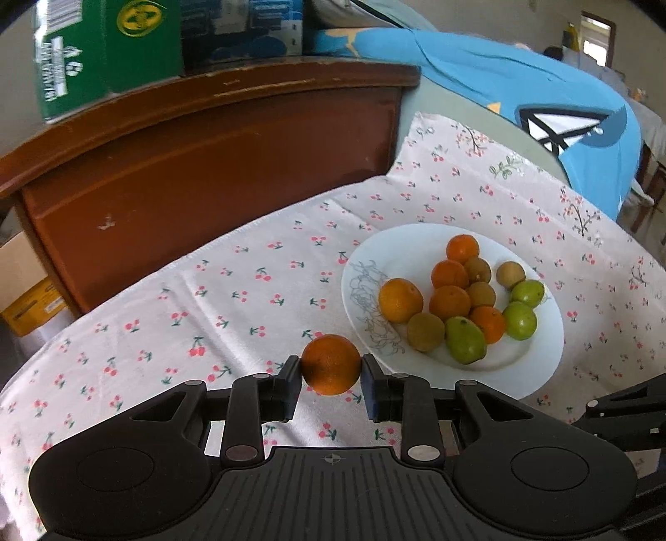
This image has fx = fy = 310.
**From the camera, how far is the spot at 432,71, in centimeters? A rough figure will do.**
About 32 cm.

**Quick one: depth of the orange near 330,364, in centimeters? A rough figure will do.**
About 13 cm.

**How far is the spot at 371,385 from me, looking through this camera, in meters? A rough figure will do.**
About 0.10 m.

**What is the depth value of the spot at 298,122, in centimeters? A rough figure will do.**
About 28 cm.

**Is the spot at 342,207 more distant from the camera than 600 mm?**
No.

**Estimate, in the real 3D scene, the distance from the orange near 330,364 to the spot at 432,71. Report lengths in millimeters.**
About 385 mm.

